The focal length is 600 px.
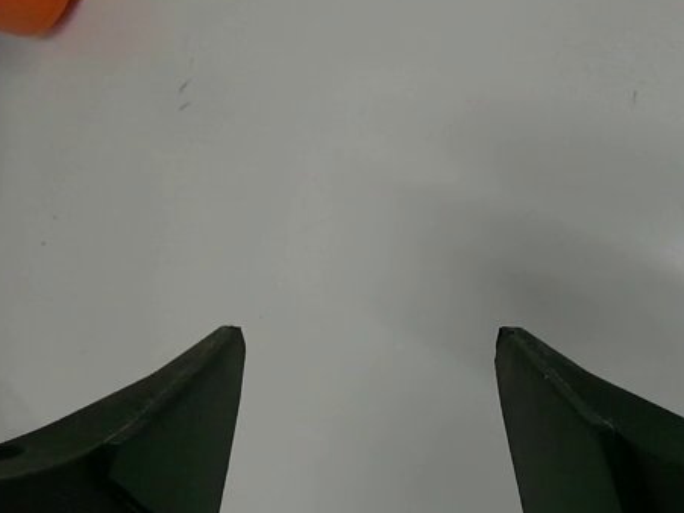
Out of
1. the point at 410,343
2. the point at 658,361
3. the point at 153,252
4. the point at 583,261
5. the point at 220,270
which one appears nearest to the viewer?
the point at 658,361

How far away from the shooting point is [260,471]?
18.11 inches

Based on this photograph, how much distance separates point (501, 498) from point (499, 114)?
23.0cm

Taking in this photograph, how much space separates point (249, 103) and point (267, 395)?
0.743 ft

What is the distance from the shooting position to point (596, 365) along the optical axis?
320 mm

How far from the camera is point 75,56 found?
61.5 cm

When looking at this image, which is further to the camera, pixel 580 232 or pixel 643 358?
pixel 580 232

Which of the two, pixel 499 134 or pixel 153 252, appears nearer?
pixel 499 134

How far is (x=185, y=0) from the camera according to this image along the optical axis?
1.707ft

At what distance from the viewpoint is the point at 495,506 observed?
352 mm

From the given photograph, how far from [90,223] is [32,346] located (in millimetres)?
161

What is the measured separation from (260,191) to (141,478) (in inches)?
15.32

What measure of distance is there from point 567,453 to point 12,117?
735 millimetres

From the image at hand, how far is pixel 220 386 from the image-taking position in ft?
0.426

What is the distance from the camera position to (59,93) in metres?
0.630

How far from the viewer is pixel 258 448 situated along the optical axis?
0.461m

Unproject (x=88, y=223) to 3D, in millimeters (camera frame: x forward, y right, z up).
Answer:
(595, -246, 32)

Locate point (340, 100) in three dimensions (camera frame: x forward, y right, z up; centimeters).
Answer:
(42.3, -0.1, 11.0)

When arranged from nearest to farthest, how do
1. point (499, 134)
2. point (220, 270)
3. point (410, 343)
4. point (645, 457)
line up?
point (645, 457) < point (499, 134) < point (410, 343) < point (220, 270)

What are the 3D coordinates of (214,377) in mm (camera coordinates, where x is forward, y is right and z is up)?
(124, -26, -25)

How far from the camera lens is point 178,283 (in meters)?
0.518

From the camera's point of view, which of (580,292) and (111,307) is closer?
(580,292)

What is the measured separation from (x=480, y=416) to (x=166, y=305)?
0.966 feet
